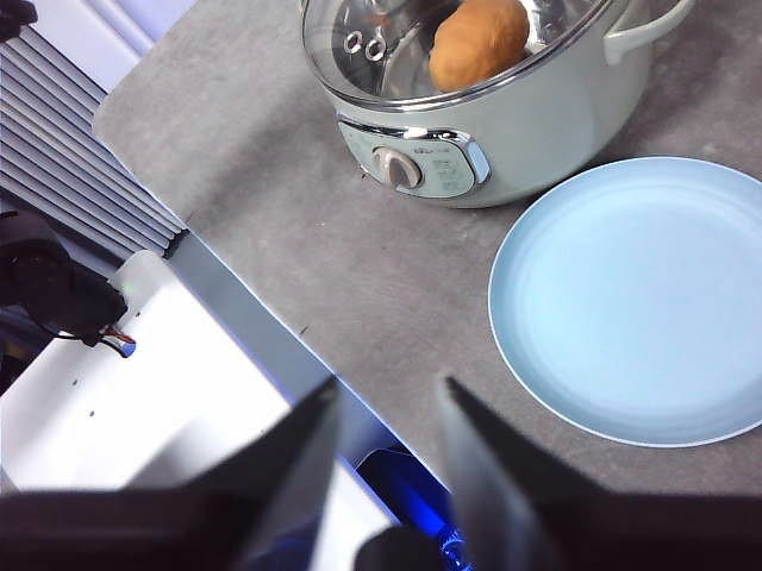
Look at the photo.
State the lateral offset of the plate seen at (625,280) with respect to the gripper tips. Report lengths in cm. 16.2 cm to the right.
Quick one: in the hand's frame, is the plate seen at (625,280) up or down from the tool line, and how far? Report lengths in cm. 5.9 cm down.
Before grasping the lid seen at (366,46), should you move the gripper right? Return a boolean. False
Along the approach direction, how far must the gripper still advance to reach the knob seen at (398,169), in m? 0.272 m.
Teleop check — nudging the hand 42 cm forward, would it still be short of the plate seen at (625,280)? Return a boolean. False
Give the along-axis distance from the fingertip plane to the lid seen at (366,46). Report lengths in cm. 38.2 cm.
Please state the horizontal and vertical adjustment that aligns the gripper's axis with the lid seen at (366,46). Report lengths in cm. 2.0 cm to the left, then 9.5 cm up.
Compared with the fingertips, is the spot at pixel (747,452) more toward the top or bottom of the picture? Bottom.
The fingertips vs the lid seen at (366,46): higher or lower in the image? Lower.
